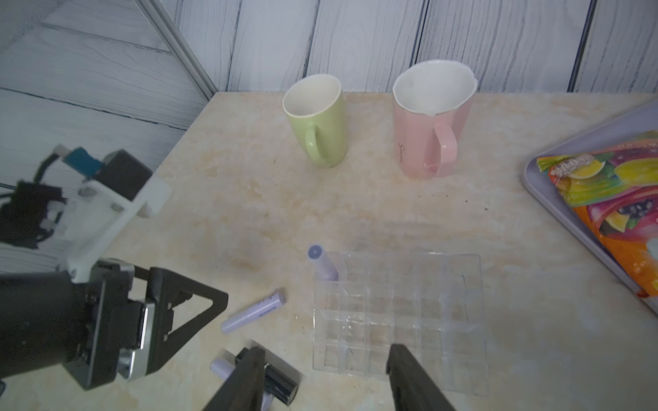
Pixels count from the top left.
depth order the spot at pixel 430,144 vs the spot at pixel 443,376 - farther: The spot at pixel 430,144.
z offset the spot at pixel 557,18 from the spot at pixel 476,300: 5.6cm.
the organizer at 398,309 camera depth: 25.1cm.
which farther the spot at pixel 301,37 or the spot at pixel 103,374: The spot at pixel 301,37.
